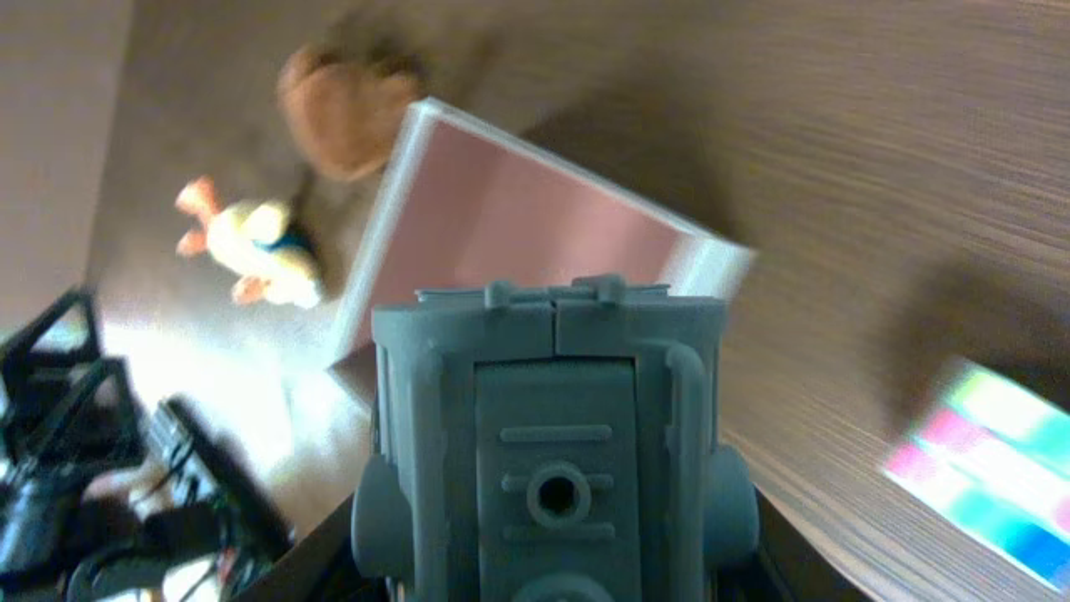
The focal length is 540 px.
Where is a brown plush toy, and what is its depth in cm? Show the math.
Location: (343, 99)
Opposite edges: (325, 175), (357, 60)
Span in the image = sqrt((357 - 325)^2 + (175 - 60)^2) = 119 px
Real span: about 9.2 cm
Distance from the camera = focal length * real span / span in the image = 540 * 9.2 / 119 = 41.7 cm
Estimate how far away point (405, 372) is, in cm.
6.1
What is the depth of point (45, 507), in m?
0.40
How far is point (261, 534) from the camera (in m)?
0.55
